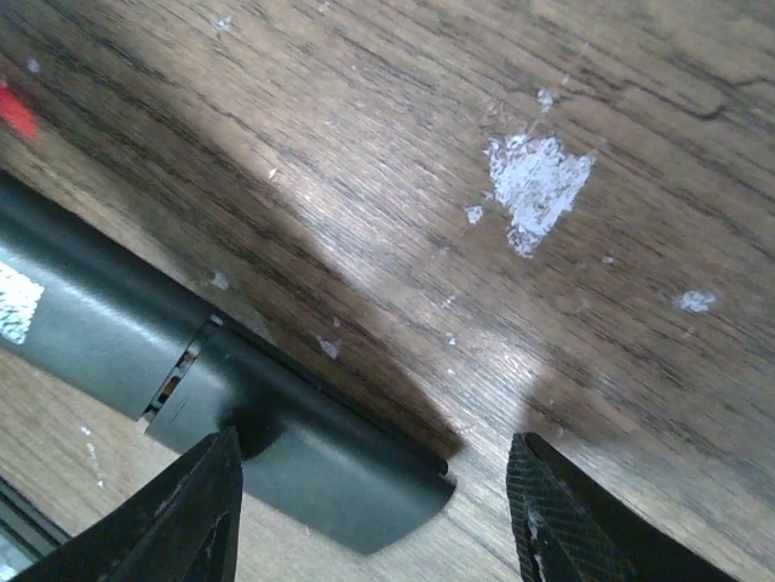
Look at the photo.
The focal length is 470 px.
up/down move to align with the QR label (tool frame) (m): up: 0.034
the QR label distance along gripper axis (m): 0.007
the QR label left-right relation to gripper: left
